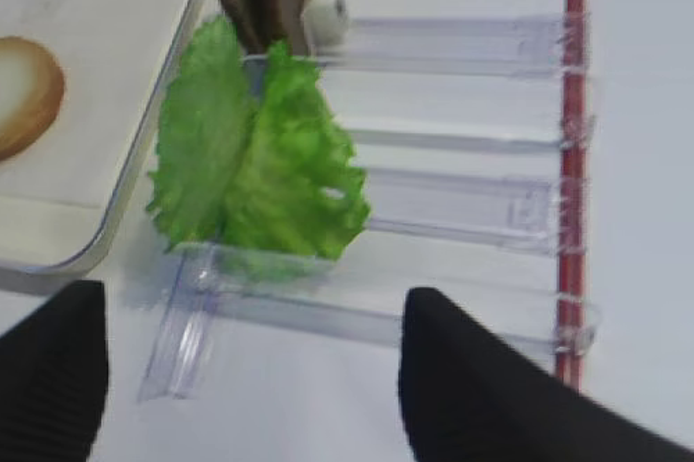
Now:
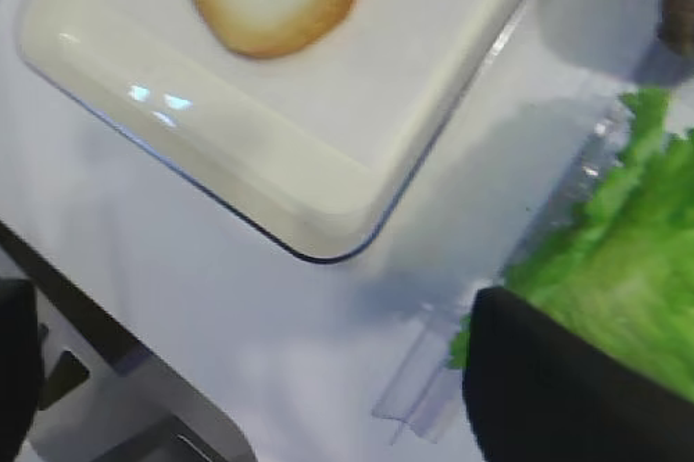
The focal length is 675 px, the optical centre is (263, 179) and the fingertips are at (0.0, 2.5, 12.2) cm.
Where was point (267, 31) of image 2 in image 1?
out of view
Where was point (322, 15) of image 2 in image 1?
[32, 112]
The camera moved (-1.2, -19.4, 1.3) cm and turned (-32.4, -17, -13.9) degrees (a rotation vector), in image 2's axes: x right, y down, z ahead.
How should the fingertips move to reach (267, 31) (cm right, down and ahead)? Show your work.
In image 1: out of view, so can't triangulate
Depth by eye ≈ 32.8 cm
Right of the camera = (x − centre x) × depth ÷ focal length = (267 − 263) × 32.8 ÷ 675 = 0.2 cm
Down from the camera = (y − centre y) × depth ÷ focal length = (31 − 179) × 32.8 ÷ 675 = -7.2 cm
Offset = (right, down, depth) − fingertips = (0.2, -7.2, 32.8) − (0.0, 2.5, 12.2) = (0.2, -9.7, 20.6) cm
Between the fingers? no
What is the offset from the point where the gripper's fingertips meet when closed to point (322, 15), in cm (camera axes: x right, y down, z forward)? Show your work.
In image 1: (32, 112)
Lens distortion: small
Corrected for the turn = (32, 112) rotated by (32.4, 17, 13.9) degrees = (293, -375)
Shift in y = -375 − 15 = -390 px
Pixels from centre = -375 − 179 = -554 px
Depth = (focal length × move down − pixels from centre × move ahead) ÷ shift = (675 × (-19.4) − (-554) × 1.3) ÷ (-390) = (-13095 − (-720.2)) ÷ (-390) = -12374.8 ÷ (-390) = 31.7 cm
Right of the camera = (x − centre x) × depth ÷ focal length = (322 − 263) × 31.7 ÷ 675 = 2.8 cm
Down from the camera = (y − centre y) × depth ÷ focal length = (15 − 179) × 31.7 ÷ 675 = -7.7 cm
Offset = (right, down, depth) − fingertips = (2.8, -7.7, 31.7) − (0.0, 2.5, 12.2) = (2.8, -10.2, 19.5) cm
Between the fingers? no
